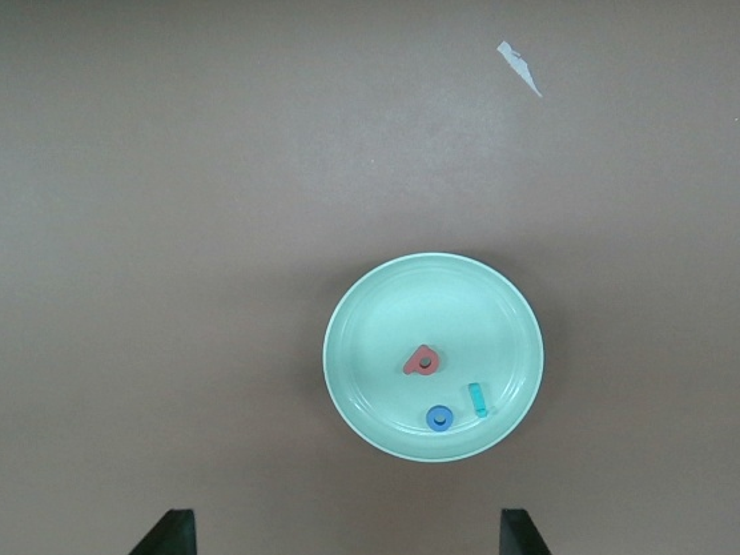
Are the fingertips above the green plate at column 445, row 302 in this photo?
No.
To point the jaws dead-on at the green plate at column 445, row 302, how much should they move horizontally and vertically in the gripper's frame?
Right by 0.07 meters / up by 0.06 meters.
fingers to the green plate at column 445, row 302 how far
0.33 meters.
